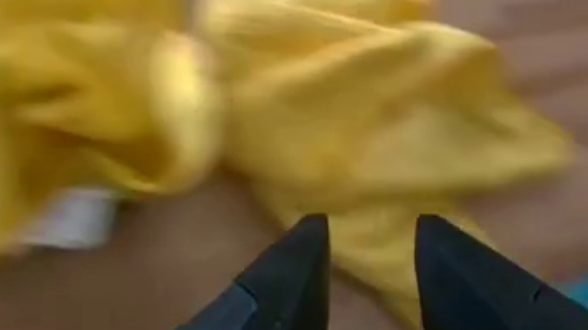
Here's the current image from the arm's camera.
Weighing the surface at (14, 125) against the surface at (253, 122) for camera distance, the nearer is the surface at (14, 125).
The estimated depth of the surface at (386, 61) from the camera is 12.0 inches.
Looking through the camera, the surface at (241, 115) is about 10.9 inches away.
The distance of the surface at (14, 125) from the surface at (253, 122) is about 4.5 inches.
In the real scene, the surface at (556, 95) and the surface at (386, 61) are separated by 5.9 inches, point to point.
The surface at (422, 202) lies at roughly 12.2 inches from the camera.
Relative to the surface at (238, 54), the surface at (556, 95) is further back by 3.2 inches.
Going straight from the surface at (422, 202) to the surface at (241, 115) covers 4.5 inches.
